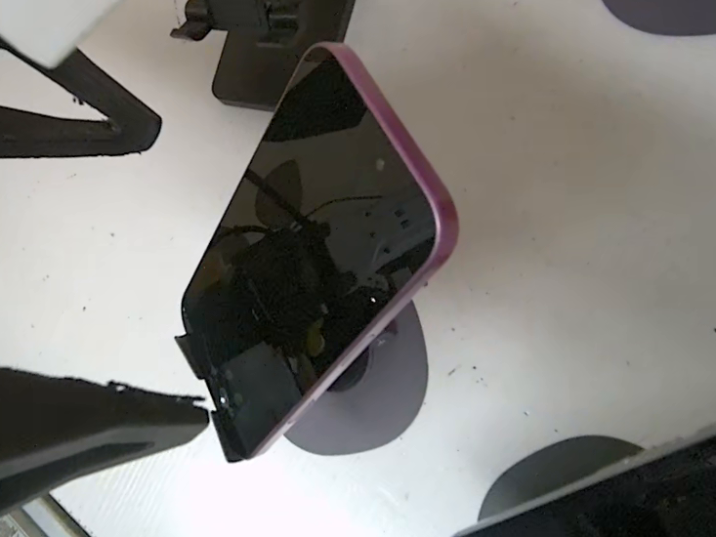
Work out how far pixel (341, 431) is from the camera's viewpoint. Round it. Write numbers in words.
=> twelve inches
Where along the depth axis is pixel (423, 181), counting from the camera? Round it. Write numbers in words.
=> seven inches
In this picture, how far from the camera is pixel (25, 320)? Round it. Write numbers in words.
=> fifteen inches
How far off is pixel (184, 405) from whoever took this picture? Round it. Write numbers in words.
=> seven inches
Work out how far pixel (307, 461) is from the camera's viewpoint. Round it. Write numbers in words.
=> twelve inches
